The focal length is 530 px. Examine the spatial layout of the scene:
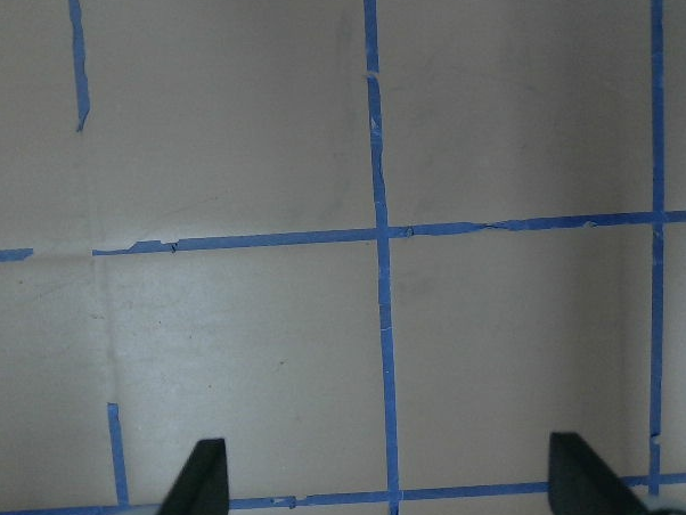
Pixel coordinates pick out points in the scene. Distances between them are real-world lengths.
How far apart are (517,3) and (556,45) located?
0.152 ft

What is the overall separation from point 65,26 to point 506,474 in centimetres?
54.1

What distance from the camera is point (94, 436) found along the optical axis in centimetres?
47.4

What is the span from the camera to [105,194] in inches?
17.70

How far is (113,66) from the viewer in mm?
438

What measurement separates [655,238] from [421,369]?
23.2 centimetres

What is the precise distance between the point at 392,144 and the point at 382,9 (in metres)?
0.109

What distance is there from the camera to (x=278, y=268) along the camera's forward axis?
0.457m

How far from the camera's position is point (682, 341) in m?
0.464

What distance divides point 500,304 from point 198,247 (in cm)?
26.5

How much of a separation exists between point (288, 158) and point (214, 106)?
0.245 feet

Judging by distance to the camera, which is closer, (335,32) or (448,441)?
(335,32)

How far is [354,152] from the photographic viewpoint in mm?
446

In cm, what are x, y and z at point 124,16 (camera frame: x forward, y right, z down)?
(43.4, -17.9, -19.8)

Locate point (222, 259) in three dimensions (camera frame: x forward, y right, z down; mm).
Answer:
(456, -103, 1)

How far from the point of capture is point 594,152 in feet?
1.463

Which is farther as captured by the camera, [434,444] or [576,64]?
[434,444]

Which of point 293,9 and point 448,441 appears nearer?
point 293,9

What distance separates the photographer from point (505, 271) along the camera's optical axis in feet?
1.501

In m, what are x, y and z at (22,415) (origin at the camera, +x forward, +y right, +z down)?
(0.471, -0.286, 0.141)

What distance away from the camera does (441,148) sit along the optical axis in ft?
1.463
